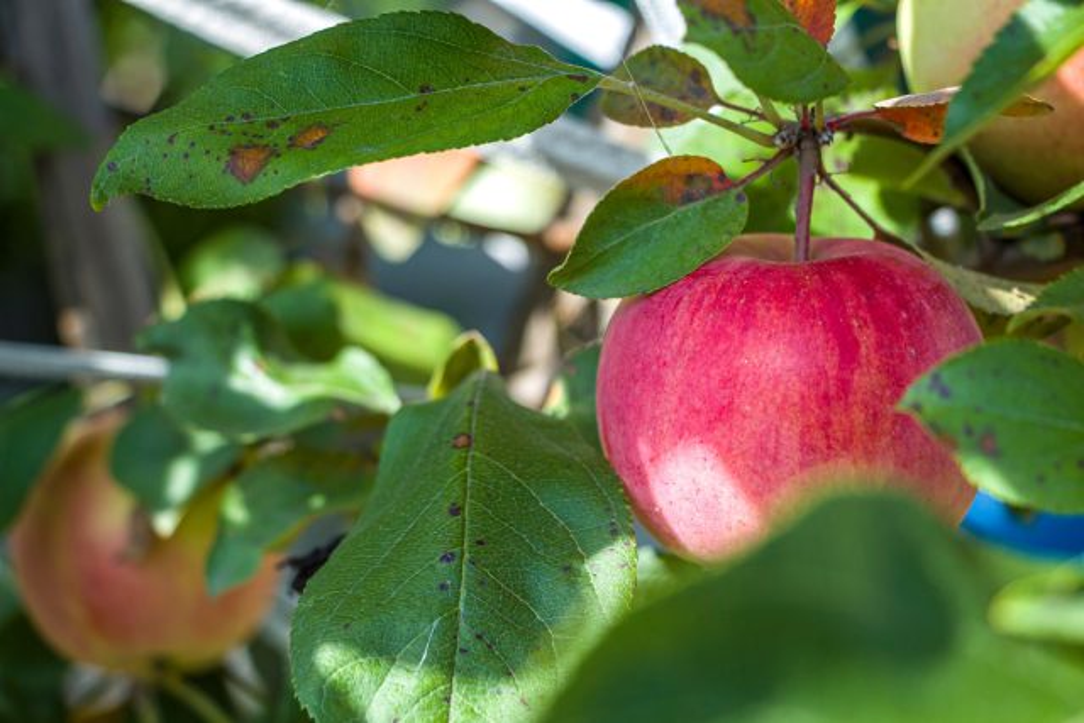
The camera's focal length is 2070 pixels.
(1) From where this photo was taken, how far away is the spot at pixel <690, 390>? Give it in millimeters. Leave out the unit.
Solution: 362
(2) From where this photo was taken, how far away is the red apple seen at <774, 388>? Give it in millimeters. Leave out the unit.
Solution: 355
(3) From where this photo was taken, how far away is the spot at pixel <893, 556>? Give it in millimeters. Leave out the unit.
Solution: 238
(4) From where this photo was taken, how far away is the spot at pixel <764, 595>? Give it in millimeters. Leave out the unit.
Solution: 237
